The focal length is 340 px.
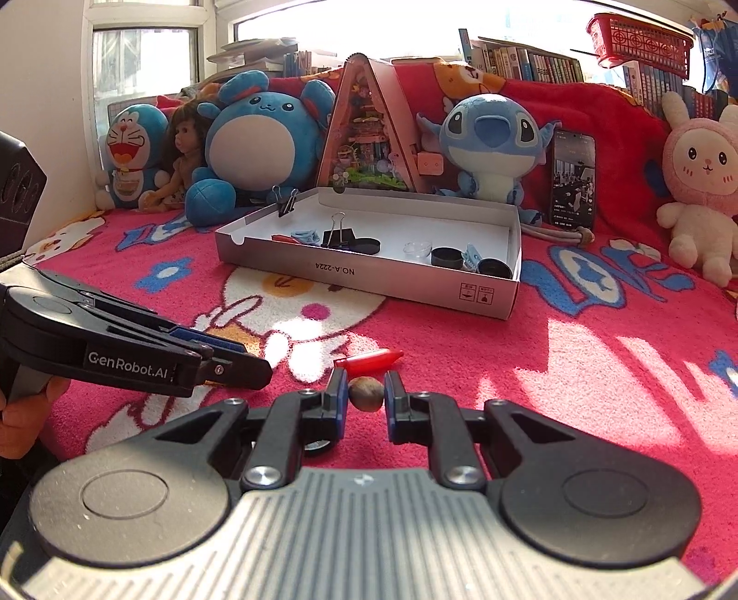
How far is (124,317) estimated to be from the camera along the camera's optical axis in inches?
6.77

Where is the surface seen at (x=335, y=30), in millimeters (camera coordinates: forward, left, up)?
(702, 79, 689)

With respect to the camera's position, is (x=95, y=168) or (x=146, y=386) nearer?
(x=146, y=386)

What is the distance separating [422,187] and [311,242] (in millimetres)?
213

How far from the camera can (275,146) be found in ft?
1.605

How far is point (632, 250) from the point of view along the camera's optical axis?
14.63 inches

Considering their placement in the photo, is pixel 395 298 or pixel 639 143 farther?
pixel 639 143

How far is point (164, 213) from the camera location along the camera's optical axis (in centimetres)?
55.3

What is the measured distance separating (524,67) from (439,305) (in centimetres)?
51.6

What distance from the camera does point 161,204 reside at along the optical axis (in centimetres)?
59.7

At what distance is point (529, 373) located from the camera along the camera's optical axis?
0.207 meters

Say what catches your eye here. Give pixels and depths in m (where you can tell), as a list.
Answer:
- black round cap (318,444)
- white cardboard tray (369,276): 0.289 m

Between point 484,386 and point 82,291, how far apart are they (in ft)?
0.821

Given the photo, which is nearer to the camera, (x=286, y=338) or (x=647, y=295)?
(x=286, y=338)

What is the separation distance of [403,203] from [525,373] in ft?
1.087

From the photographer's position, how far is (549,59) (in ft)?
1.464

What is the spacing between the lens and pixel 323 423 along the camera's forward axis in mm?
95

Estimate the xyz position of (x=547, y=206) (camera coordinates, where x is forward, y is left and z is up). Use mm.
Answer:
(478, -288, 139)
